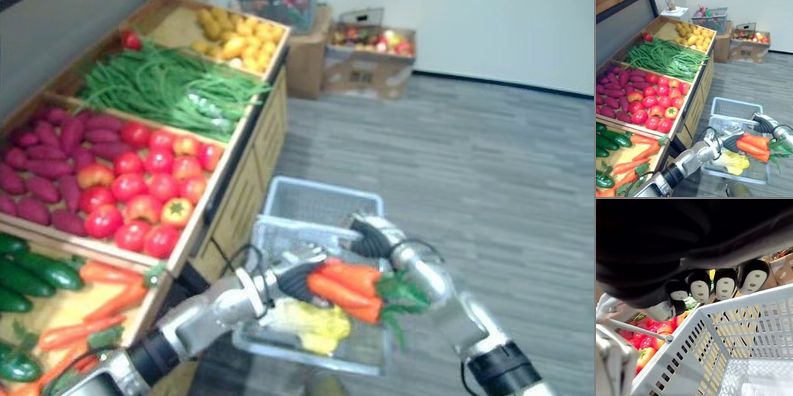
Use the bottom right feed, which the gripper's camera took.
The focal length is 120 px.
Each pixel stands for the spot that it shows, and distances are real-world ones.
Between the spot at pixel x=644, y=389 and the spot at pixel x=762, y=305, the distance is 26.6 centimeters.
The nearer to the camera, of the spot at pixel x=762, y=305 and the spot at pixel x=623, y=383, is the spot at pixel x=623, y=383.
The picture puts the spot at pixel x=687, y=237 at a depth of 5.7 centimeters.
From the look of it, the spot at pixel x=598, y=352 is 8.6 centimeters from the camera.
